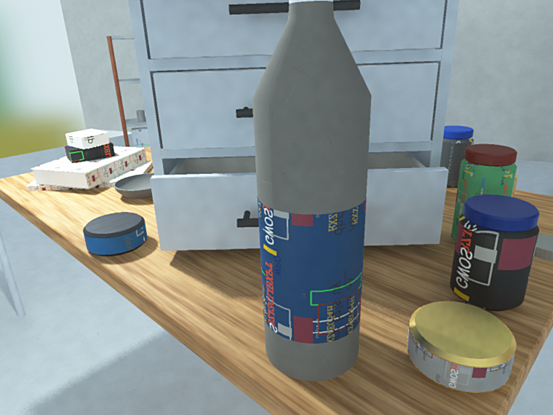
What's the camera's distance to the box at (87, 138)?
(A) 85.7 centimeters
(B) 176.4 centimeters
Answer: (A)
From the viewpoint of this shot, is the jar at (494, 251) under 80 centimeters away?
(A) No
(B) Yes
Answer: (B)
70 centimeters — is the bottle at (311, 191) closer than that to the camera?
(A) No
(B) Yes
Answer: (B)
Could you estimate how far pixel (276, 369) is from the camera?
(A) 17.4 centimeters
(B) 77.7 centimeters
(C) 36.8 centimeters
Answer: (C)
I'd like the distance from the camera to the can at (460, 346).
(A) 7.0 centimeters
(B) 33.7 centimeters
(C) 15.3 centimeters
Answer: (B)
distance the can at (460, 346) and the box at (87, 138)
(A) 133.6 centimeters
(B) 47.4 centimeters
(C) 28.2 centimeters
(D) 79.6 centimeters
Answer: (D)
